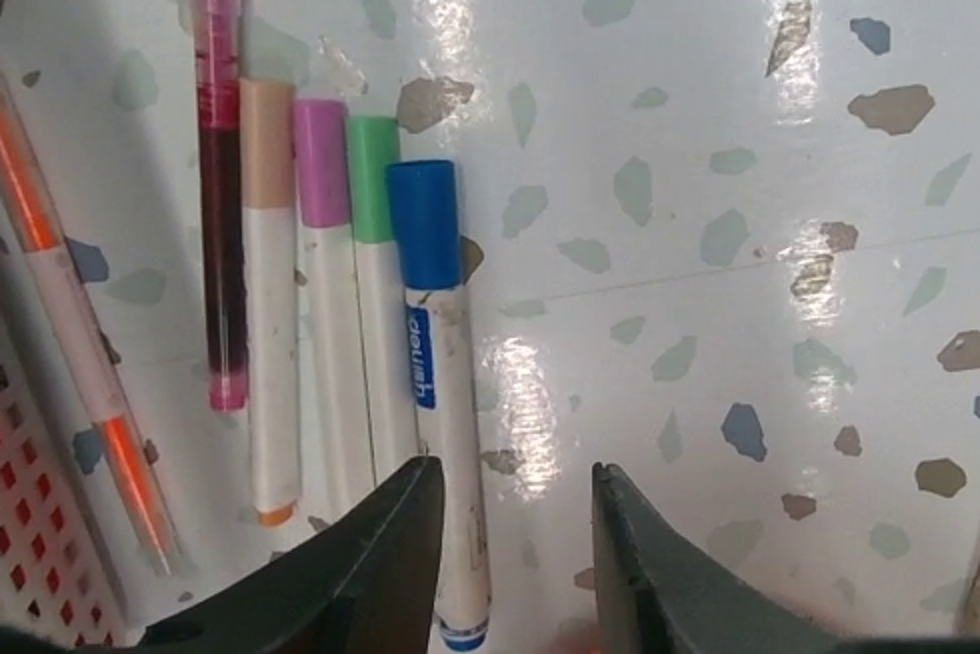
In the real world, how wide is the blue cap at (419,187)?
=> about 15 mm
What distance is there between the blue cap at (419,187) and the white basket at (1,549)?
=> about 127 mm
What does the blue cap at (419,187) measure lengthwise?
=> about 31 mm
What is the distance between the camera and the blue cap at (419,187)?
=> about 188 mm
